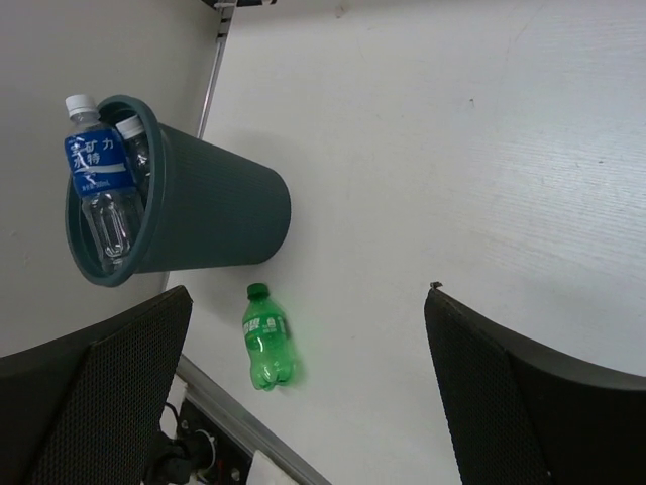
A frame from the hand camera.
depth from camera for the green bottle at pixel (267, 349)
[A] 58 centimeters [B] 30 centimeters

A

Give the true size of the green bottle at pixel (267, 349) along its longest axis.
[A] 32 centimeters [B] 16 centimeters [C] 132 centimeters [D] 65 centimeters

B

Judging by the image, how wide do you think the green bottle at pixel (267, 349) is?
[A] 5 centimeters [B] 7 centimeters

B

Estimate how far from the lens the bin is.
[A] 48 centimeters [B] 358 centimeters [C] 94 centimeters [D] 183 centimeters

A

What's the z-distance of the blue-label bottle at pixel (96, 167) from the camera?
[A] 46 centimeters [B] 103 centimeters [C] 69 centimeters

A

